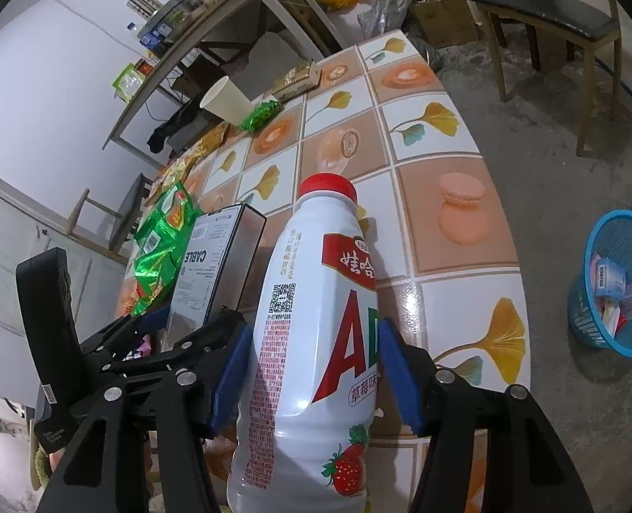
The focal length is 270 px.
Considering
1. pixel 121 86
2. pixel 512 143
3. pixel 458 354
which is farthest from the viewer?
pixel 121 86

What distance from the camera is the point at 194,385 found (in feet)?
0.225

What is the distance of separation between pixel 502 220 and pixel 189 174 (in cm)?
53.4

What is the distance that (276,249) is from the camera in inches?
5.31

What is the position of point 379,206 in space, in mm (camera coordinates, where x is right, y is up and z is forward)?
(48, 38, 196)

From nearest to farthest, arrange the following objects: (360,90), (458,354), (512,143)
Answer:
(458,354), (360,90), (512,143)

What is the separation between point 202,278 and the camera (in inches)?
7.20

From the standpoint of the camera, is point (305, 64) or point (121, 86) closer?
point (305, 64)

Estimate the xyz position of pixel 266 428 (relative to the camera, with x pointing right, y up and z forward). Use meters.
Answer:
(-0.019, -0.065, 0.085)

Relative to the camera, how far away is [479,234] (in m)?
0.152

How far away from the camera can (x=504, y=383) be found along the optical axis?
0.371ft

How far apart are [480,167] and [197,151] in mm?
498

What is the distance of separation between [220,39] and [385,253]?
2040 mm

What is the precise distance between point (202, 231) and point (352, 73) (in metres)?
0.299

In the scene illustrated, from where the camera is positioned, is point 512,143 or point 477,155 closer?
point 477,155

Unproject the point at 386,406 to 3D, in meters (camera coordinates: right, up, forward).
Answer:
(0.041, -0.086, 0.132)

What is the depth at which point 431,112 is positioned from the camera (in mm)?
211

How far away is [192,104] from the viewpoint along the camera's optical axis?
1131mm

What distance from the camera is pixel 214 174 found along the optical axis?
1.329 feet

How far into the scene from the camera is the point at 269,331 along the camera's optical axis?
4.28 inches

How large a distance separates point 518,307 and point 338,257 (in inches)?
4.78

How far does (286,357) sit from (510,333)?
0.429ft

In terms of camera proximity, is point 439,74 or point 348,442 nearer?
point 348,442
